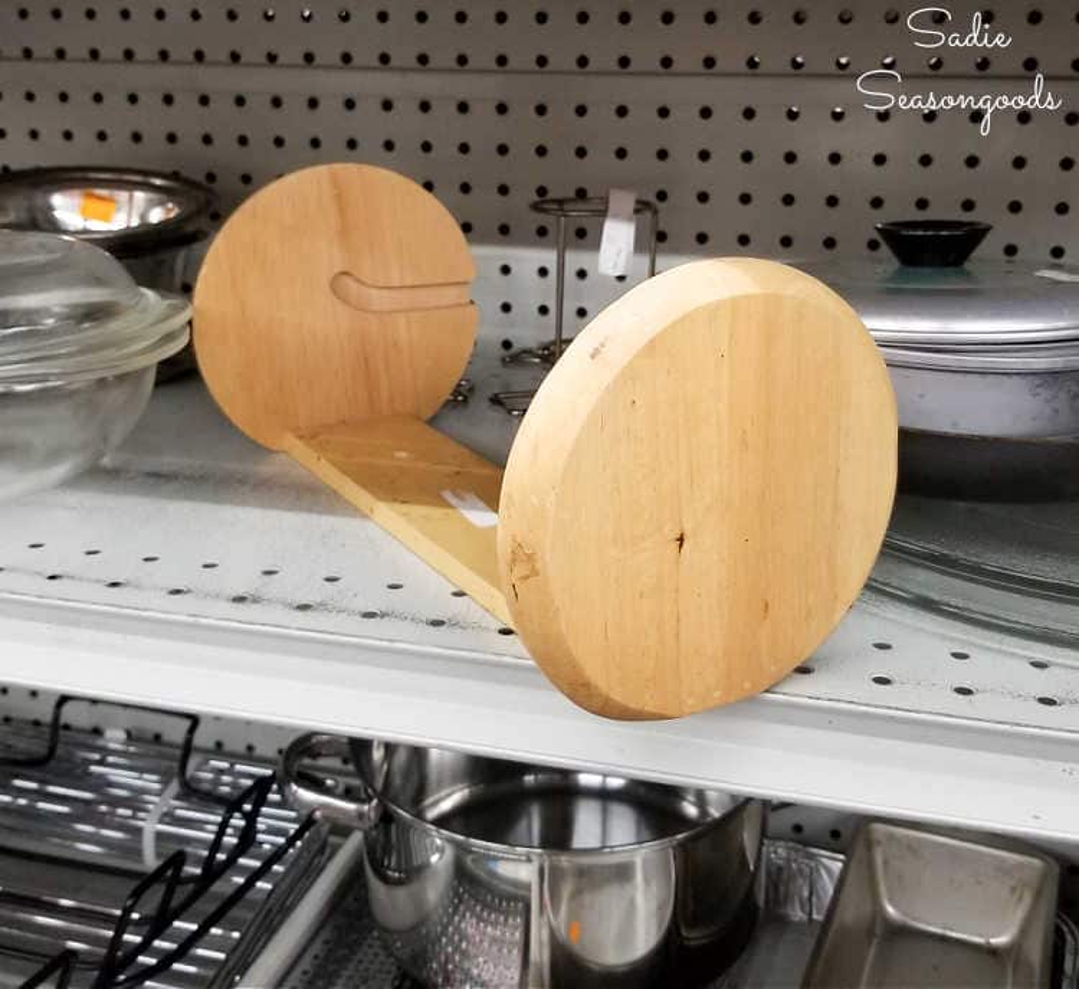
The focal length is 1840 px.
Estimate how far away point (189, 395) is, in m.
1.015
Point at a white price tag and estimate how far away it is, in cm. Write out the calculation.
Location: (617, 232)
Edge pixels: (613, 274), (623, 189)
Apparent size = sqrt((623 - 613)**2 + (274 - 189)**2) = 86 px
Physical size ~ 4.5 cm
Distance from the camera = focal length * physical size / apparent size = 1840 * 4.5 / 86 = 96.3 cm
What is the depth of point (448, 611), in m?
0.765
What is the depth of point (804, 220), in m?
1.028
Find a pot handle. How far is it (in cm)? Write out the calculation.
Location: (322, 788)
Edge pixels: (289, 743), (366, 829)
Apparent size = sqrt((366 - 289)**2 + (829 - 743)**2) = 115 px
Physical size ~ 6.1 cm
Distance from the camera = focal length * physical size / apparent size = 1840 * 6.1 / 115 = 97.6 cm
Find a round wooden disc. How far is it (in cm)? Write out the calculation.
Location: (697, 488)
Edge pixels: (589, 708), (809, 277)
Apparent size = sqrt((809 - 589)**2 + (708 - 277)**2) = 484 px
Physical size ~ 17.5 cm
Distance from the camera = focal length * physical size / apparent size = 1840 * 17.5 / 484 = 66.5 cm
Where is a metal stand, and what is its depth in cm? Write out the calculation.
Location: (560, 340)
Edge pixels: (505, 409), (606, 199)
Apparent size = sqrt((606 - 505)**2 + (409 - 199)**2) = 233 px
Physical size ~ 12.4 cm
Distance from the camera = focal length * physical size / apparent size = 1840 * 12.4 / 233 = 97.9 cm
